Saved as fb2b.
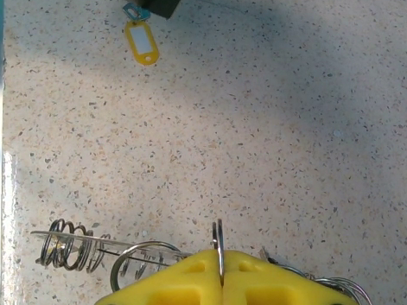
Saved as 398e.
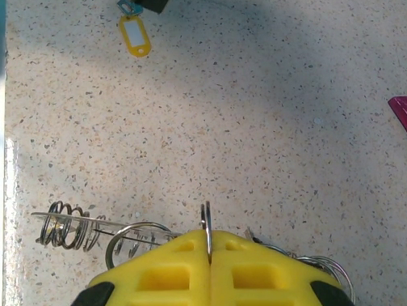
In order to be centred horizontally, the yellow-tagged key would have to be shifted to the right.
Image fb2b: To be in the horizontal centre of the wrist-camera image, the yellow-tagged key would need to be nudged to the right.
